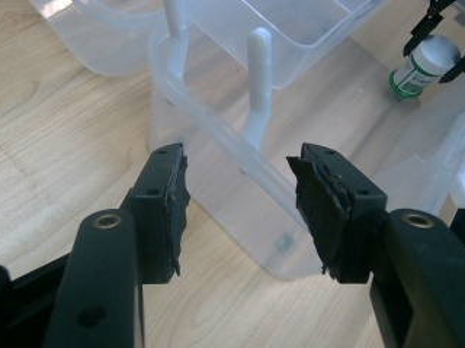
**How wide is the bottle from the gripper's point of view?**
The width of the bottle is 1.4 inches.

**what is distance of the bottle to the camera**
The camera depth at the bottle is 11.9 inches.

